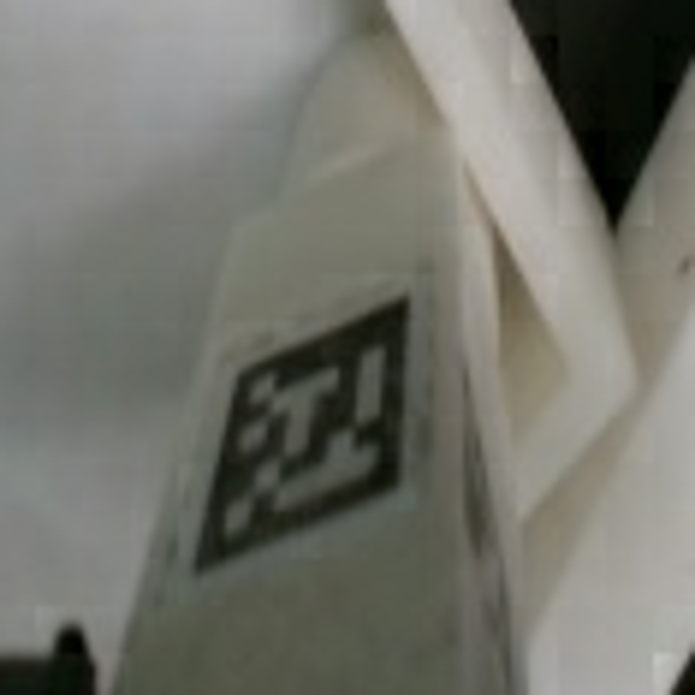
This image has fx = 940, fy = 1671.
Query: Please tell me the depth of the surface at (602,62) as seen from the camera. Answer in m. Tell me briefly.
Result: The depth is 0.135 m.
Query: How far back from the lens is the surface at (620,8) in m? Tell me briefly.
Result: About 0.133 m.
Query: Roughly how far is the surface at (680,329) from the surface at (602,62) in the actual scene in m? Tell me briefly.
Result: Just about 0.028 m.
Query: Tell me the distance from the viewpoint to the surface at (121,234). Answer in m. Tell me briefly.
Result: Roughly 0.155 m from the viewpoint.
